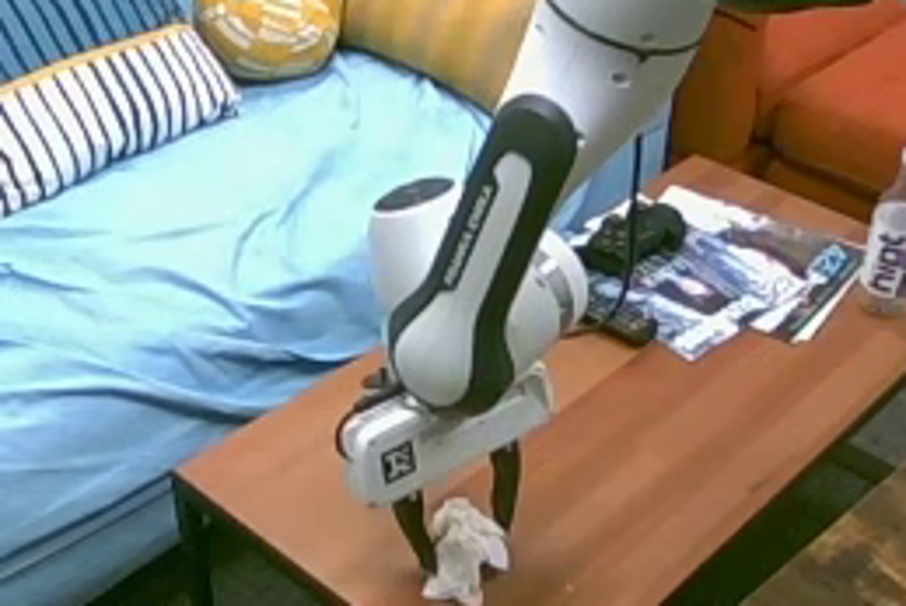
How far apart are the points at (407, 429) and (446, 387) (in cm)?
16.4
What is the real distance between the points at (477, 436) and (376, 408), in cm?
10.3
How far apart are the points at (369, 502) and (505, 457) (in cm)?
14.4
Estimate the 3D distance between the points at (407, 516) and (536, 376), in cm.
16.3
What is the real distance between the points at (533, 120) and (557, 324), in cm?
19.7
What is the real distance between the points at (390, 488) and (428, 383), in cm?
18.7
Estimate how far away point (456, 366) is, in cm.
97.4
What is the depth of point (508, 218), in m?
0.922
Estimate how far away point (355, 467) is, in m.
1.134
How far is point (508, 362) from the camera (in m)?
0.974
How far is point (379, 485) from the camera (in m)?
1.141
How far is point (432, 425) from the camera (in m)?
1.157
